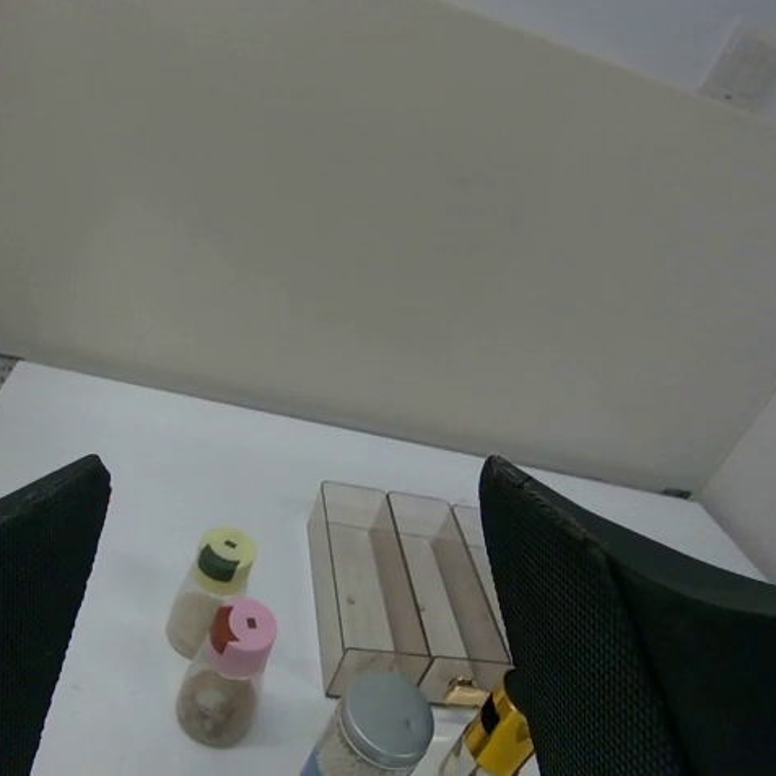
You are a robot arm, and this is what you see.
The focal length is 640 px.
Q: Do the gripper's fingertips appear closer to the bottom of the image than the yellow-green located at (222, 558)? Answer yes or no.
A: No.
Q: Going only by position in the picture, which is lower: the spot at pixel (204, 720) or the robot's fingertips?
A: The spot at pixel (204, 720).
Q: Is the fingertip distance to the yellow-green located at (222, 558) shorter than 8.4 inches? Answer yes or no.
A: No.
